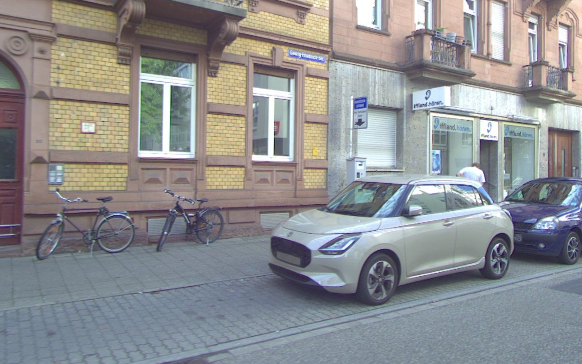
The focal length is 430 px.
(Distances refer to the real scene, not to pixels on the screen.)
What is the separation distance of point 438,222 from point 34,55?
272 inches

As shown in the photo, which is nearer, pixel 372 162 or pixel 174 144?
pixel 174 144

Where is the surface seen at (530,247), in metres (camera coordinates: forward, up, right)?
(7.75, -1.07, 4.13)

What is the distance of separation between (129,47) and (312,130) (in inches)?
180

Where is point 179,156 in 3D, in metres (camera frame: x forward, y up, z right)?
(8.69, 0.50, -2.26)

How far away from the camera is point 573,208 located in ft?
26.3

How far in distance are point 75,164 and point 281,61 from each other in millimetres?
4957

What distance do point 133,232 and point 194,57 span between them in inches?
142

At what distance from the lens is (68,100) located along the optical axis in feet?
24.5

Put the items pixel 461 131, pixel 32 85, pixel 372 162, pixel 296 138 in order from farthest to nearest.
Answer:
pixel 461 131 → pixel 372 162 → pixel 296 138 → pixel 32 85

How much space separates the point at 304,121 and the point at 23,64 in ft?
19.4

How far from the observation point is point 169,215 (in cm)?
790

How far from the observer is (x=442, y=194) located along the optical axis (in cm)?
618

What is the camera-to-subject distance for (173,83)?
8.77 m

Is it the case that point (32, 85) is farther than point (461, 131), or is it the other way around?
point (461, 131)

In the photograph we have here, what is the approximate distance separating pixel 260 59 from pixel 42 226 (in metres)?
5.43

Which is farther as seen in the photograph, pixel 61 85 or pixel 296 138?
pixel 296 138

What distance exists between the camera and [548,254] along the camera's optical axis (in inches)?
321

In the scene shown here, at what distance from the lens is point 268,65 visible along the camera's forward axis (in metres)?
9.94

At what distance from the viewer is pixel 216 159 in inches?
358

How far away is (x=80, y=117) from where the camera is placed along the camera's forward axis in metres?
7.60

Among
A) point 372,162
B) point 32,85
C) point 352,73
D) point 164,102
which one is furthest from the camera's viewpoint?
point 372,162

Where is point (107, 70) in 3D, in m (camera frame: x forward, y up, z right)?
(7.86, 1.99, -3.42)
